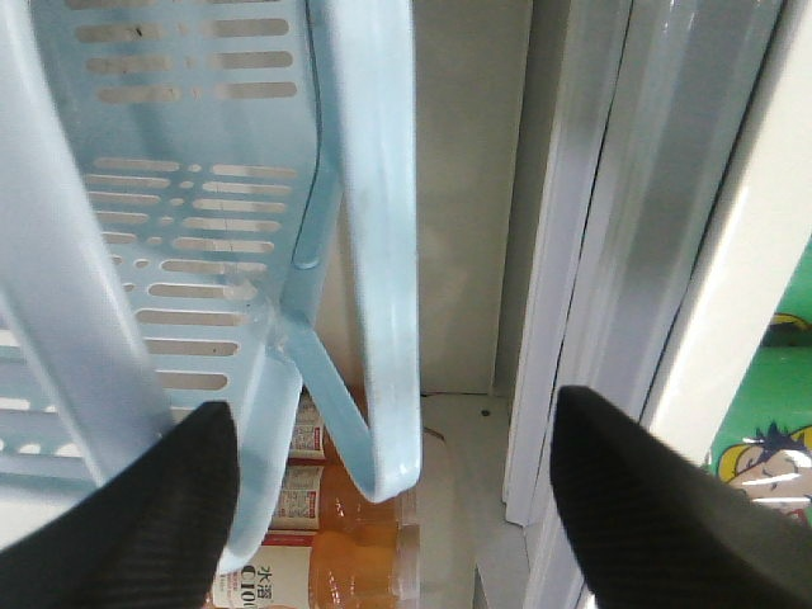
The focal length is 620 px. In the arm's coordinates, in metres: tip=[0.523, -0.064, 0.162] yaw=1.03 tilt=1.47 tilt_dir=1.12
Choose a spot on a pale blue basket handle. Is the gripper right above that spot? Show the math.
Pale blue basket handle: pixel (64, 301)
Spot straight below the gripper: (142, 422)
Gap right in the picture: about -0.012 m
Gap up in the picture: about 0.029 m
Picture right, in the arm's axes = (cos(yaw), sin(yaw)) = (cos(1.03), sin(1.03)) = (0.515, 0.857)
Picture up, in the arm's axes = (-sin(yaw), cos(yaw)) = (-0.857, 0.515)
Move = gap right * picture right + gap up * picture up = -0.012 * (0.515, 0.857) + 0.029 * (-0.857, 0.515) = (-0.031, 0.005) m
New position = tip + move = (0.523, -0.064) + (-0.031, 0.005) = (0.492, -0.059) m
Distance to move = sqrt((-0.031)^2 + 0.005^2) = 0.031 m
Lined up (within 0.02 m)? 0.031 >= 0.02, so no
